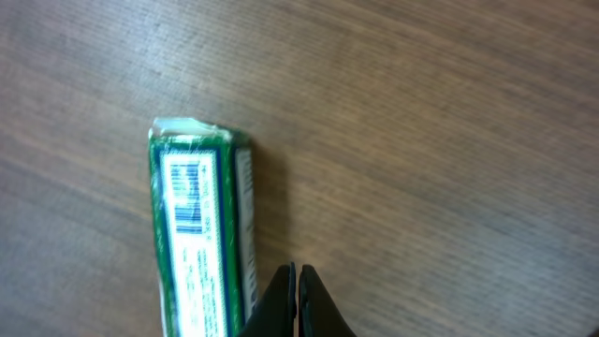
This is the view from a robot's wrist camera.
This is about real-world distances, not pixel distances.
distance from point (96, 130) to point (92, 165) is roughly 0.6 inches
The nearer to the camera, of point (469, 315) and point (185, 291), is point (185, 291).
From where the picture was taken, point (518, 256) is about 4.7 inches away.
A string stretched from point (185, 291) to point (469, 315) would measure 4.4 inches.
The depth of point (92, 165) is 5.1 inches.
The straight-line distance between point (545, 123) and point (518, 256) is 2.1 inches.
